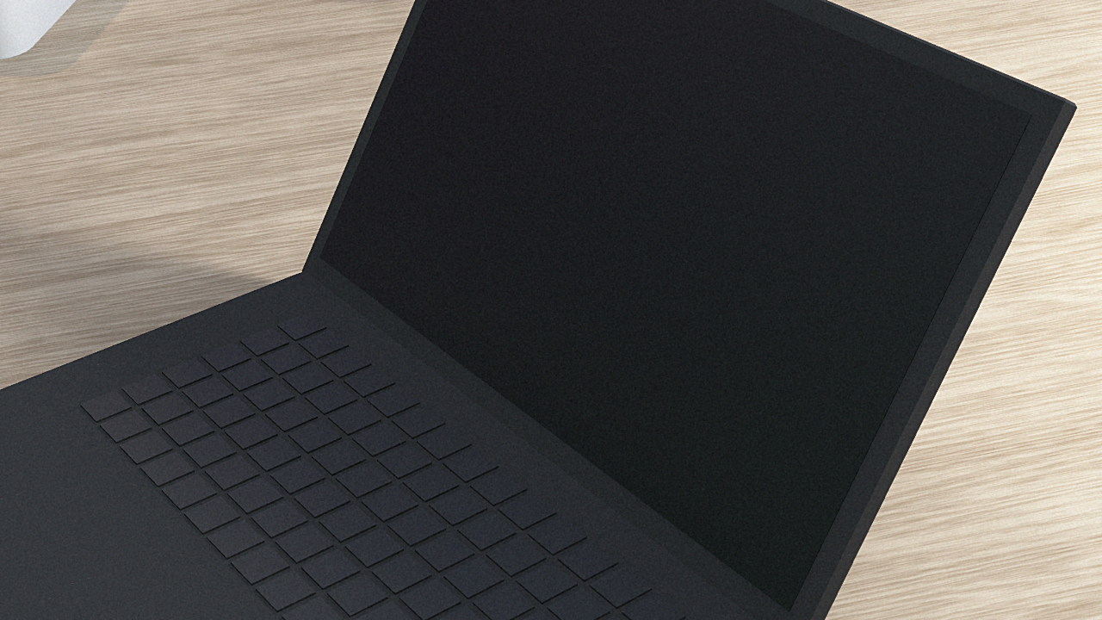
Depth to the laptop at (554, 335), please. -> Approx. 29.1 in
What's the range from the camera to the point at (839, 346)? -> Approx. 25.2 in
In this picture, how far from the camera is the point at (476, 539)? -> Approx. 27.1 in
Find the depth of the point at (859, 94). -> Approx. 25.7 in
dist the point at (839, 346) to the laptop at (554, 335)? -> Approx. 5.5 in
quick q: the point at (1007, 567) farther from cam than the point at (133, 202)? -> No
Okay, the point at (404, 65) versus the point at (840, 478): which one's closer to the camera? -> The point at (840, 478)
